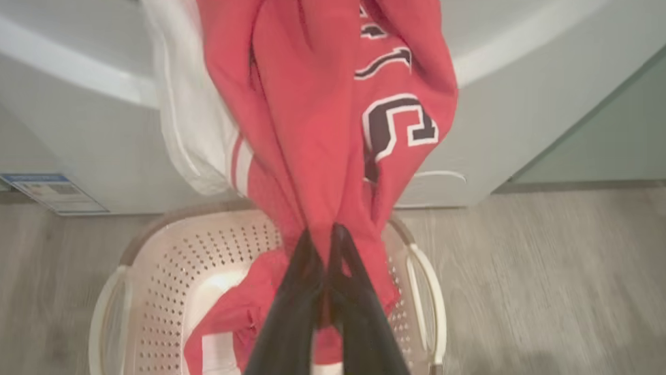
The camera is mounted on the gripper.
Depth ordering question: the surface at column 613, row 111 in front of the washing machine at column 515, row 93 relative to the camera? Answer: no
